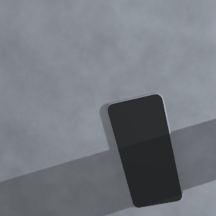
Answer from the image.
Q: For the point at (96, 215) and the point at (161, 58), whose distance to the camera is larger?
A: Probably the point at (96, 215).
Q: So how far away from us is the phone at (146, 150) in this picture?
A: Approximately 262 mm.
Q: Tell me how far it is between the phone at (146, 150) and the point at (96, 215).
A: My estimate is 133 mm.
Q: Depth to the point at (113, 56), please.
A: It's 267 mm away.
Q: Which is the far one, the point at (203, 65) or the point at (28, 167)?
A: The farther one is the point at (28, 167).
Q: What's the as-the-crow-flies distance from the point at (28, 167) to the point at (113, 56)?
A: Straight line: 198 mm.
